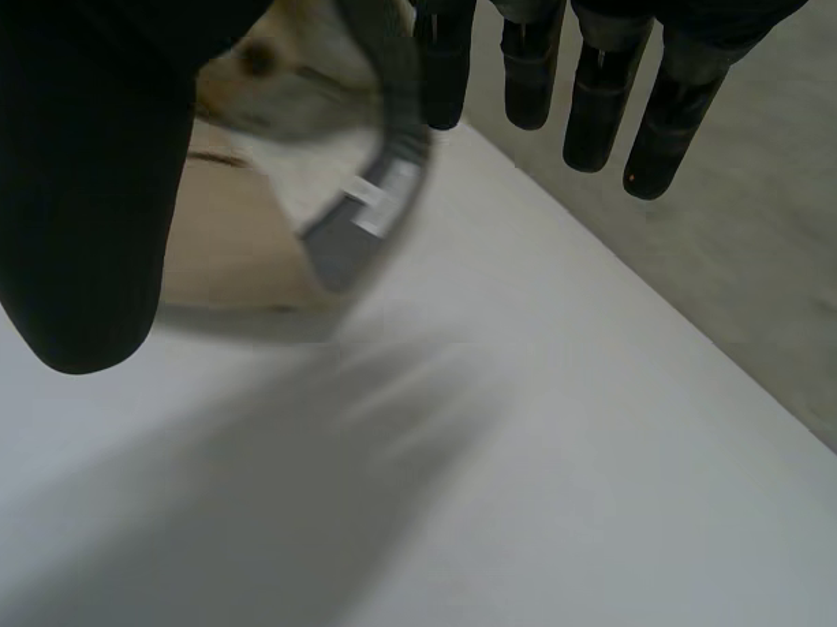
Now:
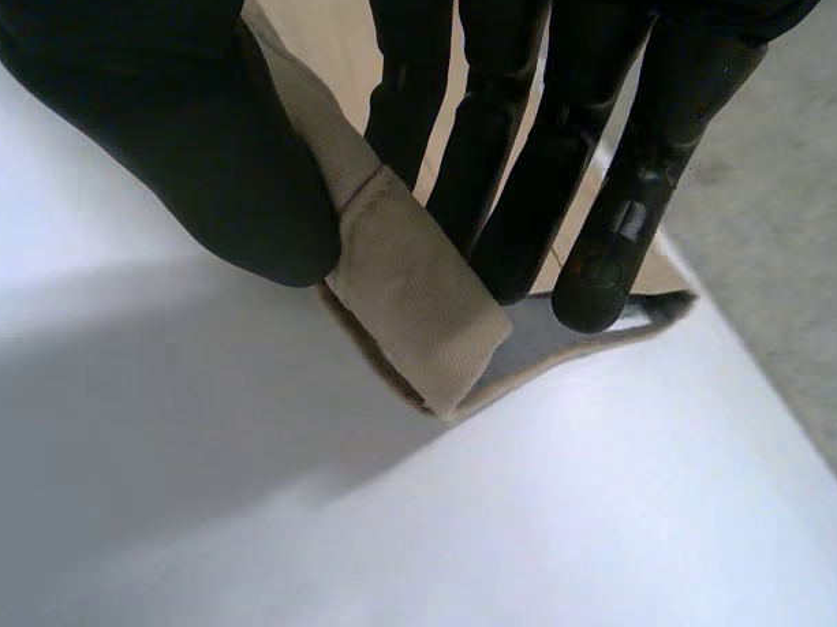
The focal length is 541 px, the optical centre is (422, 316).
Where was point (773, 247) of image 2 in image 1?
[722, 262]
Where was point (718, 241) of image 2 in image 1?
[676, 265]
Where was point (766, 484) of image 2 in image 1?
[770, 465]
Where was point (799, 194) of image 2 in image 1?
[730, 216]
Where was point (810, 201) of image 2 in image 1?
[740, 219]
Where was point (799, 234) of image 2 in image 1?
[739, 247]
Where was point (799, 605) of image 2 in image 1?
[827, 567]
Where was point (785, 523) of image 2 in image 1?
[796, 496]
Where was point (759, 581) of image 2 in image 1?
[786, 550]
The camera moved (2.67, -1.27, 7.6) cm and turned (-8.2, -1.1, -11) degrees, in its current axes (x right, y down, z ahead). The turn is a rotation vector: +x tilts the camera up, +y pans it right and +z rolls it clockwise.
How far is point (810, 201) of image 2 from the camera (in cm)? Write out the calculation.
Match in image 1: (740, 219)
Lens distortion: small
With the camera's turn undone = (740, 219) rotated by (8.2, 1.1, 11) degrees = (784, 203)
Parallax in x = 784 - 810 = -26 px
Pixels from centre = 784 - 422 = 362 px
Depth = (focal length * move right - pixels from centre * move ahead) / parallax = (541 * 2.67 - 362 * 7.6) / (-26) = (1444.47 - 2751.2) / (-26) = -1306.73 / (-26) = 50.3 cm
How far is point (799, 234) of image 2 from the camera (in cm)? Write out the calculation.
Match in image 1: (739, 247)
Lens distortion: small
With the camera's turn undone = (739, 247) rotated by (8.2, 1.1, 11) degrees = (775, 231)
Parallax in x = 775 - 799 = -24 px
Pixels from centre = 775 - 422 = 353 px
Depth = (focal length * move right - pixels from centre * move ahead) / parallax = (541 * 2.67 - 353 * 7.6) / (-24) = (1444.47 - 2682.8) / (-24) = -1238.33 / (-24) = 51.6 cm
